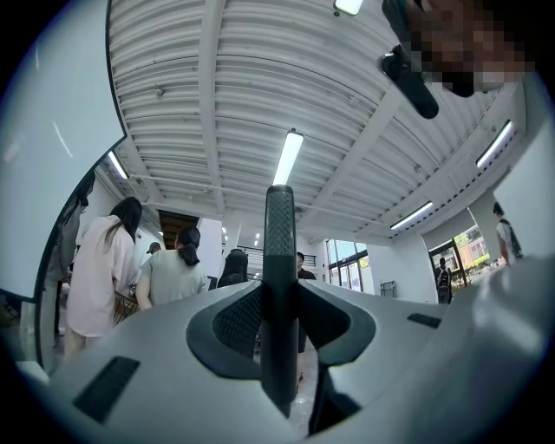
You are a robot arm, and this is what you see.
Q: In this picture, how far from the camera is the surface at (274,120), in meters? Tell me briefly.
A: The surface at (274,120) lies at roughly 1.301 meters from the camera.
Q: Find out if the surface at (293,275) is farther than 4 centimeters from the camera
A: yes
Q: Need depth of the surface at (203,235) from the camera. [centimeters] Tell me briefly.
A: The camera sees the surface at (203,235) at a depth of 278.5 centimeters.
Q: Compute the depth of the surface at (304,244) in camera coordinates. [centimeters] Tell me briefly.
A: The distance from the camera to the surface at (304,244) is 578.1 centimeters.
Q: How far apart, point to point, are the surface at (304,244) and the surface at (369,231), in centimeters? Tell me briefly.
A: Straight-line distance, the surface at (304,244) to the surface at (369,231): 311.0 centimeters.
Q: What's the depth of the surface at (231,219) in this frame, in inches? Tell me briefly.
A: The surface at (231,219) has a depth from the camera of 112.4 inches.
